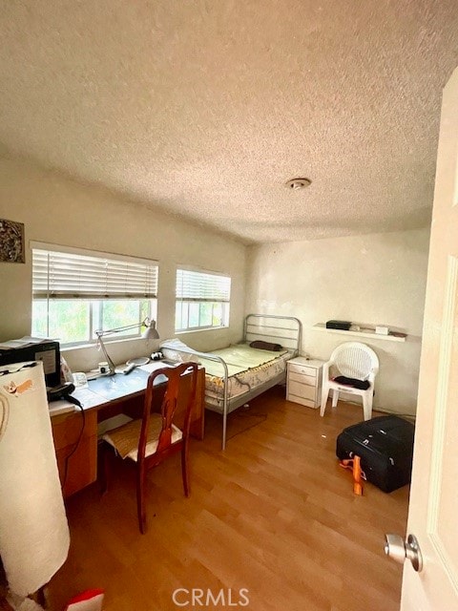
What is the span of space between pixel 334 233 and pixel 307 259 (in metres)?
0.54

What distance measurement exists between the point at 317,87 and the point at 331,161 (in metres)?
0.64

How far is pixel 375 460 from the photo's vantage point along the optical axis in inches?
73.7

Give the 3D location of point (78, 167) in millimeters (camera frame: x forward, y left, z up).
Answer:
(1759, 1109, 1018)

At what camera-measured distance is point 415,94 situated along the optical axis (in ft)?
3.34

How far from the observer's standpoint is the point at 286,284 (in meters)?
3.83

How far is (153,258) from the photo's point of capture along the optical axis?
2633mm

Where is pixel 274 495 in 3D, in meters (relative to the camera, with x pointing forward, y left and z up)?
(1.75, -0.33, -1.39)

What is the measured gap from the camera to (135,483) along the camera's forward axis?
183cm

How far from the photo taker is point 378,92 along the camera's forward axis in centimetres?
102

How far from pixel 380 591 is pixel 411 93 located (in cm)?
232

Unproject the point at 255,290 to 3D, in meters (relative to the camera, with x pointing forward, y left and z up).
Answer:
(4.14, -0.46, 0.26)

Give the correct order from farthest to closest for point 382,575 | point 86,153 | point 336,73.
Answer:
point 86,153
point 382,575
point 336,73

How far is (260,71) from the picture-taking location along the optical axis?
3.10 feet

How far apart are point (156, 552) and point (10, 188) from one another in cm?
249

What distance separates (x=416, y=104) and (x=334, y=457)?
2.55 m

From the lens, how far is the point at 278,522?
1.53m

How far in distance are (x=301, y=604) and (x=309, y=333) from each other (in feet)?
9.37

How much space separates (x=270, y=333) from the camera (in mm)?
4004

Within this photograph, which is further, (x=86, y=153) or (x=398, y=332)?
(x=398, y=332)

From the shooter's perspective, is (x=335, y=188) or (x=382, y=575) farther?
(x=335, y=188)

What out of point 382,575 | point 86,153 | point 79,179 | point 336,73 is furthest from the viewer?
point 79,179

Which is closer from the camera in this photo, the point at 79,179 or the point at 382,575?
the point at 382,575
